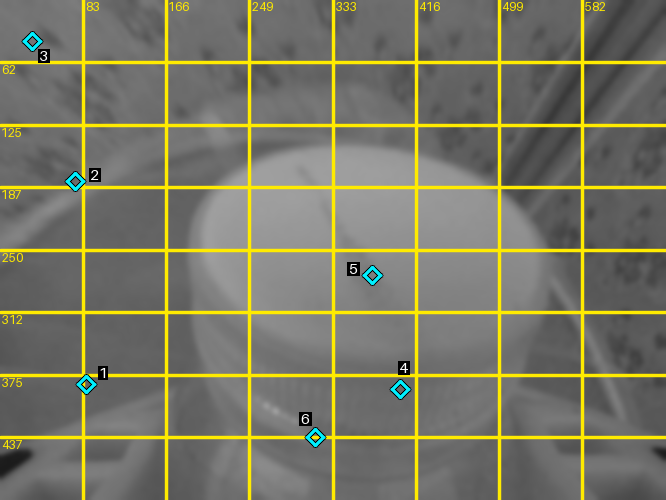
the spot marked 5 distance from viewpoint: 66mm
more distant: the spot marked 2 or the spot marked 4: the spot marked 2
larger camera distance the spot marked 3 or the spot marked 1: the spot marked 3
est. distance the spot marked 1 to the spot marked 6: 189mm
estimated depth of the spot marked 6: 60mm
